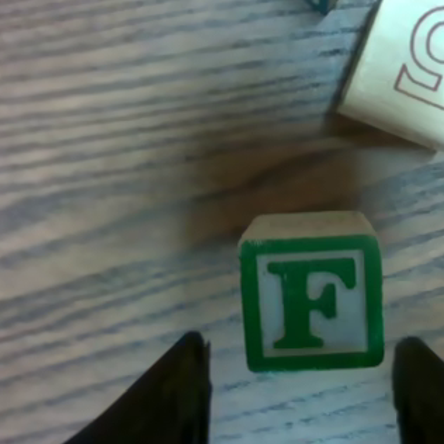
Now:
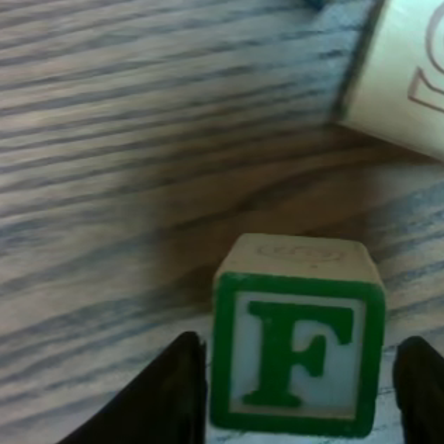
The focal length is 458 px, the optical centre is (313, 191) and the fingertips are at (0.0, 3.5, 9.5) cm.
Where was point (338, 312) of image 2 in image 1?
[342, 262]
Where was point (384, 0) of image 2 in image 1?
[377, 8]
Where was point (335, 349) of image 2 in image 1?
[343, 293]
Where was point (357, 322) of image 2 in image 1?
[359, 269]
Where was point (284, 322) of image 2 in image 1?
[298, 276]
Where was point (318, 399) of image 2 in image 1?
[334, 337]
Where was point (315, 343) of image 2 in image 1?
[326, 290]
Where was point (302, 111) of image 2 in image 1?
[307, 100]
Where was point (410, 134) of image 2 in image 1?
[396, 119]
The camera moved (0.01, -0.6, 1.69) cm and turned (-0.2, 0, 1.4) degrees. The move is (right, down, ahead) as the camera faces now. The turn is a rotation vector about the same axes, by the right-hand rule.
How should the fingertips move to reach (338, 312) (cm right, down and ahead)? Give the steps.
Match in image 1: (342, 262)
Lens distortion: small
Without the rotation = (342, 262) rotated by (0.2, 0, -1.4) degrees = (344, 260)
Shift in y = 260 − 312 = -52 px
Pixels from centre = 260 − 191 = 69 px
Depth = (focal length × move down − pixels from centre × move ahead) ÷ shift = (458 × (-0.6) − 69 × 1.69) ÷ (-52) = (-274.8 − 116.61) ÷ (-52) = -391.41 ÷ (-52) = 7.5 cm
Right of the camera = (x − centre x) × depth ÷ focal length = (338 − 313) × 7.5 ÷ 458 = 0.4 cm
Down from the camera = (y − centre y) × depth ÷ focal length = (312 − 191) × 7.5 ÷ 458 = 2.0 cm
From the fingertips = (right, down, depth) − fingertips = (0.4, 2.0, 7.5) − (0.0, 3.5, 9.5) = (0.4, -1.5, -2.0) cm
Between the fingers? no
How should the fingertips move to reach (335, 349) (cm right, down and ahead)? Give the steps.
Match in image 1: (343, 293)
Lens distortion: small
Without the rotation = (343, 293) rotated by (0.2, 0, -1.4) degrees = (345, 291)
Shift in y = 291 − 349 = -58 px
Pixels from centre = 291 − 191 = 100 px
Depth = (focal length × move down − pixels from centre × move ahead) ÷ shift = (458 × (-0.6) − 100 × 1.69) ÷ (-58) = (-274.8 − 169) ÷ (-58) = -443.8 ÷ (-58) = 7.7 cm
Right of the camera = (x − centre x) × depth ÷ focal length = (335 − 313) × 7.7 ÷ 458 = 0.4 cm
Down from the camera = (y − centre y) × depth ÷ focal length = (349 − 191) × 7.7 ÷ 458 = 2.7 cm
From the fingertips = (right, down, depth) − fingertips = (0.4, 2.7, 7.7) − (0.0, 3.5, 9.5) = (0.4, -0.8, -1.8) cm
Between the fingers? maybe
